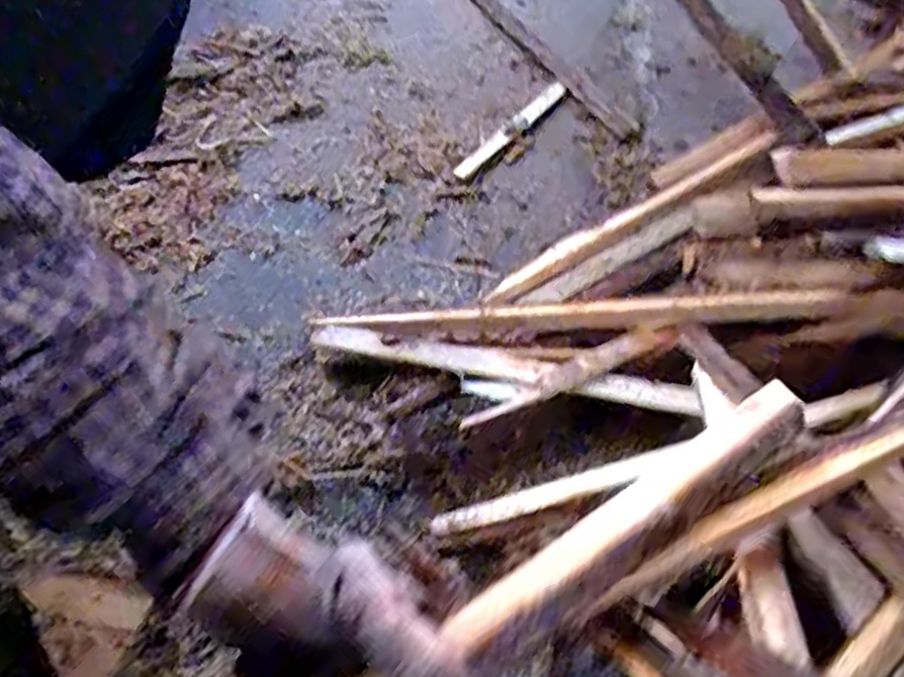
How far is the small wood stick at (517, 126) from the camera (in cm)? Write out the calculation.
Edges: (456, 178), (563, 86)
True size ≈ 15.0 cm
Apparent size = √((563 − 456)² + (178 − 86)²) = 141 px
Focal length ≈ 730 px
Depth = focal length × true size / apparent size = 730 × 15.0 / 141 = 77.7 cm
